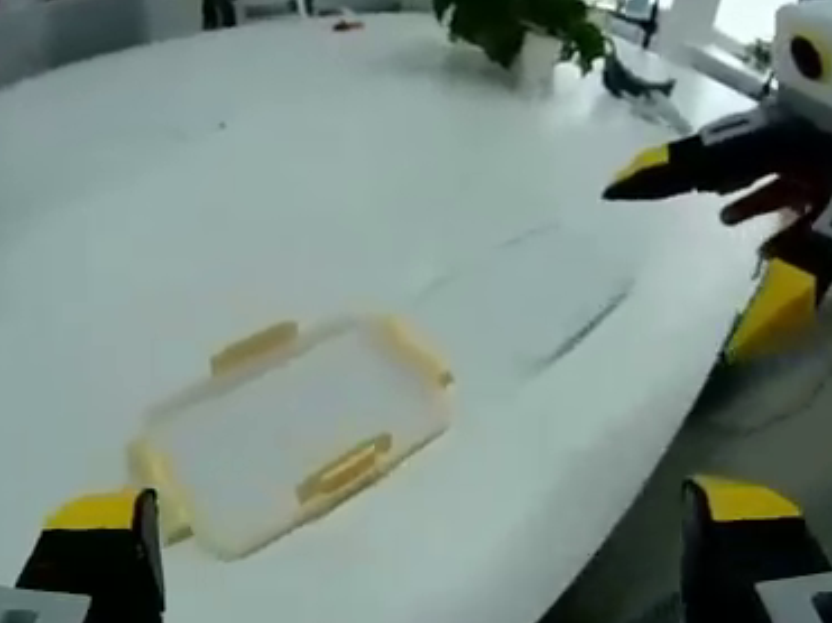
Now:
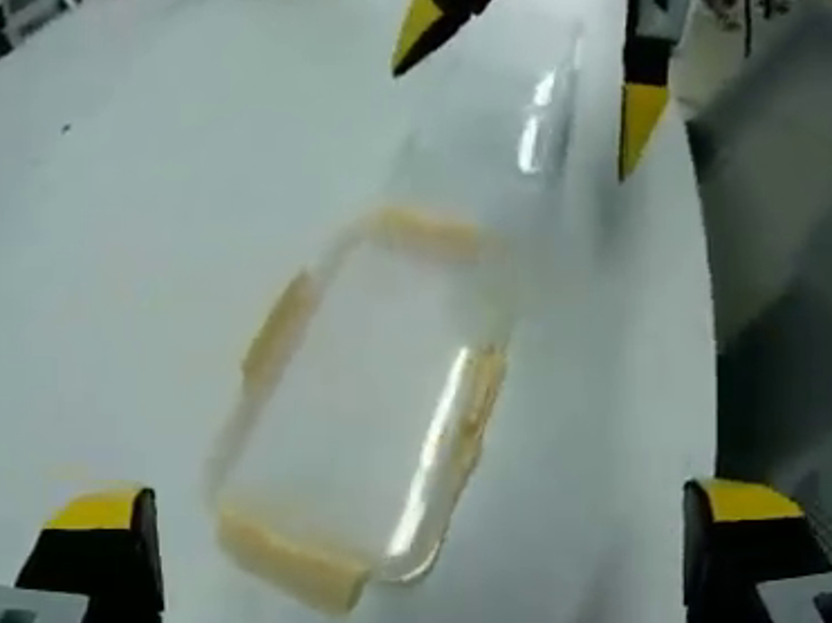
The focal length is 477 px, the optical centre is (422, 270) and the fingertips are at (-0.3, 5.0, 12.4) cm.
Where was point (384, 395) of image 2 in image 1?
[292, 436]
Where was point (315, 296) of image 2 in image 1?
[298, 347]
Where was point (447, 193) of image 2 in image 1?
[452, 328]
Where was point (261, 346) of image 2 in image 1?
[234, 354]
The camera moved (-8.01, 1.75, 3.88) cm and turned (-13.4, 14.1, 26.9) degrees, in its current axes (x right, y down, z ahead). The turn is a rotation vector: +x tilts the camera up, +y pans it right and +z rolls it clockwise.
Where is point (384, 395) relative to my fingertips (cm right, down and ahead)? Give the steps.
Same point in image 1: (292, 436)
Lens distortion: small
Corrected for the turn = (292, 436) rotated by (13.4, -14.1, -26.9) degrees = (241, 398)
Shift in x = 241 - 384 = -143 px
Pixels from centre = 241 - 422 = -181 px
Depth = (focal length × move right - pixels from centre × move ahead) / shift = (477 × (-8.01) - (-181) × 3.88) / (-143) = (-3820.77 - (-702.28)) / (-143) = -3118.49 / (-143) = 21.8 cm
Right of the camera ≈ -1.8 cm
Down from the camera ≈ 5.9 cm
From the fingertips = (right, down, depth) - fingertips = (-1.8, 5.9, 21.8) - (-0.3, 5.0, 12.4) = (-1.5, 0.9, 9.4) cm
Between the fingers? no
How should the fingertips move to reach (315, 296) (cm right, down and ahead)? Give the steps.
Same point in image 1: (298, 347)
Lens distortion: small
Corrected for the turn = (298, 347) rotated by (13.4, -14.1, -26.9) degrees = (198, 319)
Shift in x = 198 - 315 = -117 px
Pixels from centre = 198 - 422 = -224 px
Depth = (focal length × move right - pixels from centre × move ahead) / shift = (477 × (-8.01) - (-224) × 3.88) / (-117) = (-3820.77 - (-869.12)) / (-117) = -2951.65 / (-117) = 25.2 cm
Right of the camera = (x - centre x) × depth / focal length = (315 - 422) × 25.2 / 477 = -5.7 cm
Down from the camera = (y - centre y) × depth / focal length = (296 - 270) × 25.2 / 477 = 1.4 cm
From the fingertips = (right, down, depth) - fingertips = (-5.7, 1.4, 25.2) - (-0.3, 5.0, 12.4) = (-5.4, -3.6, 12.8) cm
Between the fingers? no
